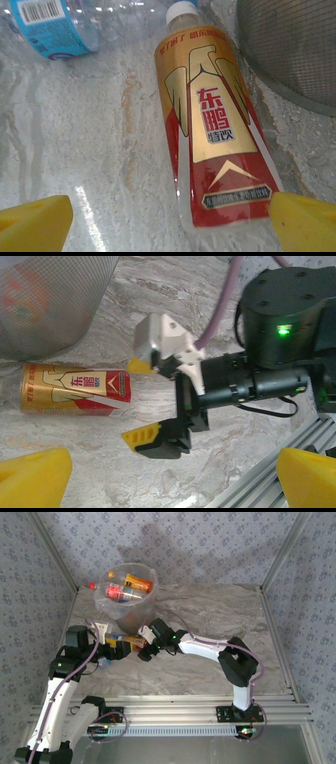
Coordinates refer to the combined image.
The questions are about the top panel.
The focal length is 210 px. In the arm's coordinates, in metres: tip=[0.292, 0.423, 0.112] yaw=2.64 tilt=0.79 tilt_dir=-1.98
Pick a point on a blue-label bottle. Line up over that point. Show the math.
Blue-label bottle: at (53, 27)
Going straight down, the gripper lands at: (175, 202)
Gap right in the image ≈ -0.102 m
Gap up in the image ≈ 0.147 m
Image right, in the arm's axes = (cos(yaw), sin(yaw)) = (cos(2.64), sin(2.64)) = (-0.877, 0.481)
Image up, in the arm's axes = (-sin(yaw), cos(yaw)) = (-0.481, -0.877)
Move = gap right × image right + gap up × image up = -0.102 × (-0.877, 0.481) + 0.147 × (-0.481, -0.877) = (0.019, -0.178) m
Goal = tip + move = (0.292, 0.423) + (0.019, -0.178) = (0.311, 0.245) m
Distance to move = √(0.019² + (-0.178)²) = 0.179 m
Already lined up (within 0.02 m)? 0.179 ≥ 0.02, so no
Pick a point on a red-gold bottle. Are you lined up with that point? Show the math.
Red-gold bottle: at (215, 132)
Going straight down, the gripper lands at: (175, 202)
Gap right in the image ≈ 0.026 m
Gap up in the image ≈ 0.040 m
Image right, in the arm's axes = (cos(yaw), sin(yaw)) = (cos(2.64), sin(2.64)) = (-0.877, 0.481)
Image up, in the arm's axes = (-sin(yaw), cos(yaw)) = (-0.481, -0.877)
Move = gap right × image right + gap up × image up = 0.026 × (-0.877, 0.481) + 0.040 × (-0.481, -0.877) = (-0.042, -0.023) m
Goal = tip + move = (0.292, 0.423) + (-0.042, -0.023) = (0.250, 0.400) m
Distance to move = √((-0.042)² + (-0.023)²) = 0.048 m
Lined up (within 0.02 m)? 0.048 ≥ 0.02, so no
